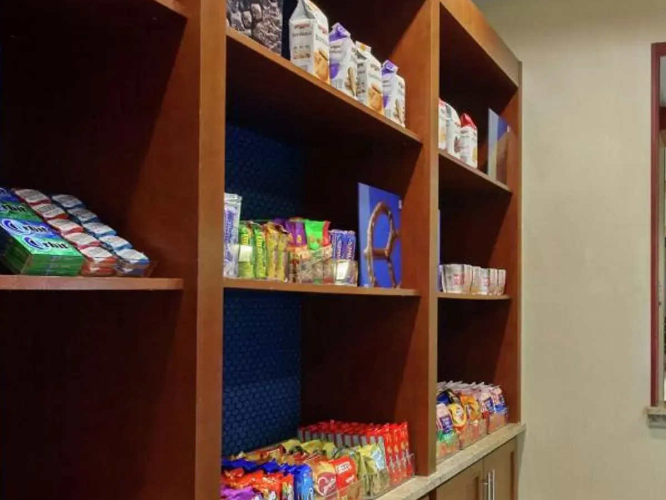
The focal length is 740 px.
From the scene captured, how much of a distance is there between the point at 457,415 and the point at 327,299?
0.75m

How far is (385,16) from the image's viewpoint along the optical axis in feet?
9.17

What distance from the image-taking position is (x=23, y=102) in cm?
183

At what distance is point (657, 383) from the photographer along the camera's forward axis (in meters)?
3.43

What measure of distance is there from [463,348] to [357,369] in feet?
3.80

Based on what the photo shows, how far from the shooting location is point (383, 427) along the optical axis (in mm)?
2537

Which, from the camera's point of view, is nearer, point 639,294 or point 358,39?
point 358,39

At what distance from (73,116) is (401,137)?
1189 mm

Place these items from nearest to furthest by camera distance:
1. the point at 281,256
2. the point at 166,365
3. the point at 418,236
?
the point at 166,365, the point at 281,256, the point at 418,236

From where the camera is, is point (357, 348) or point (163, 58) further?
point (357, 348)

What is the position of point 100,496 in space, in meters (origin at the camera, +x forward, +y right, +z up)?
(1.63, -0.47, -0.53)

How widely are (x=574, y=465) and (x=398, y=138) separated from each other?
2.00 meters

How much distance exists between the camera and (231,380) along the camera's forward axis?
2540 millimetres

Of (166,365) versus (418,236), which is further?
(418,236)

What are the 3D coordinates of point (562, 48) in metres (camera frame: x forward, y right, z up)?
(3.80, 1.20, 1.04)

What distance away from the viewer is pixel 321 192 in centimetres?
289

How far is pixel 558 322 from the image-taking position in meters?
3.68

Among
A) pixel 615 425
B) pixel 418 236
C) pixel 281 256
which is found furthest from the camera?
pixel 615 425

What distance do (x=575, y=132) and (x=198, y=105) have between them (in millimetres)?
2641

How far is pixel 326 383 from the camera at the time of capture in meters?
2.83

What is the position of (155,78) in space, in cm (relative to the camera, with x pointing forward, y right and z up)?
(166, -35, 34)

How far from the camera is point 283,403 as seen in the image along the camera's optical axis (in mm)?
2794

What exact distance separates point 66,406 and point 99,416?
3.4 inches
